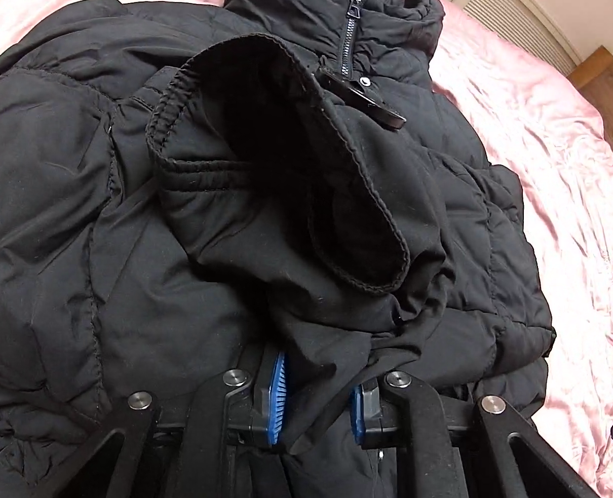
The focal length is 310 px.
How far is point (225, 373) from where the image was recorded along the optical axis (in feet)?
0.25

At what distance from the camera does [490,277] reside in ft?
0.58

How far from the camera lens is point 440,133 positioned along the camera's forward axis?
10.13 inches

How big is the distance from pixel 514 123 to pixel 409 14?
414 mm

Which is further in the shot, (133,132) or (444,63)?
(444,63)

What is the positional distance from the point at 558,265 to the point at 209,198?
49.9 centimetres

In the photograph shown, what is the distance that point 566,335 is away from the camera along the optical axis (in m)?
0.33

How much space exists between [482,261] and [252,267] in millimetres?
152

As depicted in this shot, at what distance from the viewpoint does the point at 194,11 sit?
7.40 inches

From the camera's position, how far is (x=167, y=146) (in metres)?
0.09

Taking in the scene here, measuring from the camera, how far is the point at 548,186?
46.6 centimetres

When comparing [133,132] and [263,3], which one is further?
[263,3]

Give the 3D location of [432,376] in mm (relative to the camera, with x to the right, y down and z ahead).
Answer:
(61, 63, 135)

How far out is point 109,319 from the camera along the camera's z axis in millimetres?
89

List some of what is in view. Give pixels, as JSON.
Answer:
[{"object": "black puffer jacket", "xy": [58, 207]}]

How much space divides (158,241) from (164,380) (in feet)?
0.15

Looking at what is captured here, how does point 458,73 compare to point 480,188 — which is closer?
point 480,188

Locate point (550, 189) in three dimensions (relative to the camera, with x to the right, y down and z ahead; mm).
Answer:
(477, -111, 466)
